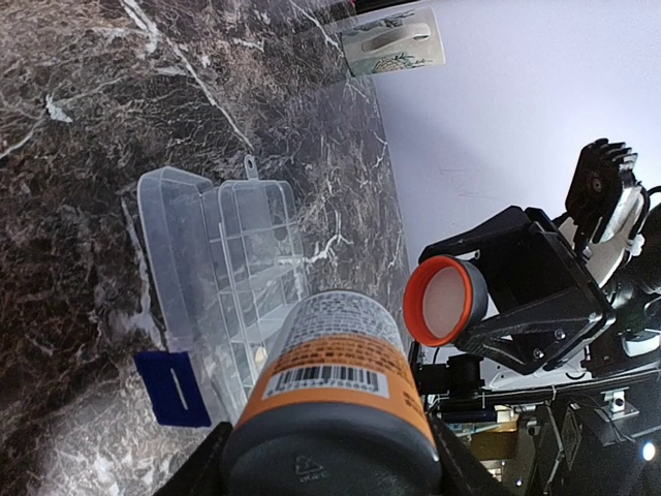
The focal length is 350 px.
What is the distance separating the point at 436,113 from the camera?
2.252ft

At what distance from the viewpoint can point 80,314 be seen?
0.096 metres

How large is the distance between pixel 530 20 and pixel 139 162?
2.632 ft

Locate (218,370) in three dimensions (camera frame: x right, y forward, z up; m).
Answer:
(-0.049, 0.158, -0.058)

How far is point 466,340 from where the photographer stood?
6.62 inches

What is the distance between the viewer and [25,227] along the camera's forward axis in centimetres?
8.0

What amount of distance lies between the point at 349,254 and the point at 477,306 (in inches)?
8.05

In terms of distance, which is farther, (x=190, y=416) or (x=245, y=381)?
(x=245, y=381)

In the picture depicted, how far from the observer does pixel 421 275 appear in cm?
19.6

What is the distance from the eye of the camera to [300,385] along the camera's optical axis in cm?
7.3

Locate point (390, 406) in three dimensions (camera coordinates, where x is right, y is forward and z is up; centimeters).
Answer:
(1.4, 6.7, -3.2)

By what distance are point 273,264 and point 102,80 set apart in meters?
0.143

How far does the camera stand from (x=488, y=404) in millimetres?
844

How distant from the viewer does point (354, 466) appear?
0.204 ft

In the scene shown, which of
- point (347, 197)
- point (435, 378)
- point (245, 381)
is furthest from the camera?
point (435, 378)

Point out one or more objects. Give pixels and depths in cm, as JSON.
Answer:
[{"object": "white-and-orange bottle", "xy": [331, 377], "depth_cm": 7.5}, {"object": "blue tag", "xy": [170, 388], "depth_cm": 9.1}]

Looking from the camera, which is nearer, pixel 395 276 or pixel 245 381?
pixel 245 381

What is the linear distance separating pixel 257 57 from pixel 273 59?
26 millimetres
